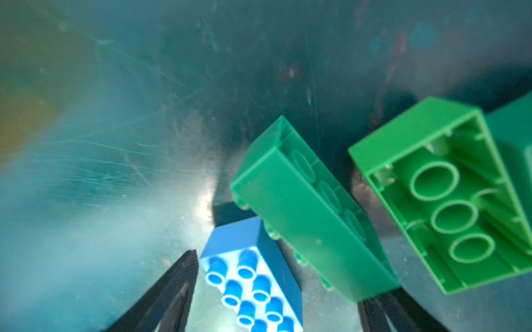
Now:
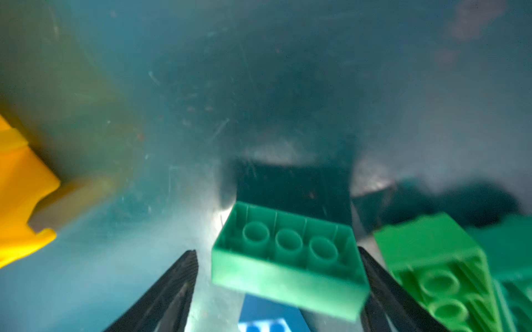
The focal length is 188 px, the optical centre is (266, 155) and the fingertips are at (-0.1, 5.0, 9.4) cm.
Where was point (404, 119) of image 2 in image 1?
out of view
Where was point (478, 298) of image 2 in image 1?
[489, 192]
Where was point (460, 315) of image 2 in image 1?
[469, 218]
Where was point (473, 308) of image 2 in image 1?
[485, 210]
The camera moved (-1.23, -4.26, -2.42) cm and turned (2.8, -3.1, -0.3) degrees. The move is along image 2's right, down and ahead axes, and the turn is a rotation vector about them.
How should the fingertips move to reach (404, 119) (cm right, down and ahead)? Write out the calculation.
Same point in image 1: out of view, so can't triangulate
Depth by eye: about 7.5 cm
Right of the camera = (x - centre x) * depth / focal length = (404 - 266) * 7.5 / 188 = 5.5 cm
Down from the camera = (y - centre y) * depth / focal length = (119 - 155) * 7.5 / 188 = -1.4 cm
Offset = (right, down, depth) - fingertips = (5.5, -1.4, 7.5) - (-0.1, 5.0, 9.4) = (5.6, -6.4, -1.9) cm
Would closing now pinch that exact spot? no
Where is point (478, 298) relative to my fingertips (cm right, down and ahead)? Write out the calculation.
Same point in image 1: (489, 192)
Lens distortion: small
Corrected for the turn = (489, 192) rotated by (-2.8, 3.1, 0.3) degrees = (518, 206)
Shift in y = 206 - 298 = -92 px
Pixels from centre = 206 - 155 = 51 px
Depth = (focal length * move down - pixels from centre * move ahead) / shift = (188 * (-4.26) - 51 * (-2.42)) / (-92) = (-800.88 - (-123.42)) / (-92) = -677.46 / (-92) = 7.4 cm
Right of the camera: about 8.4 cm
Down from the camera: about 5.3 cm
Offset = (right, down, depth) - fingertips = (8.4, 5.3, 7.4) - (-0.1, 5.0, 9.4) = (8.5, 0.3, -2.0) cm
Would closing now pinch that exact spot? no
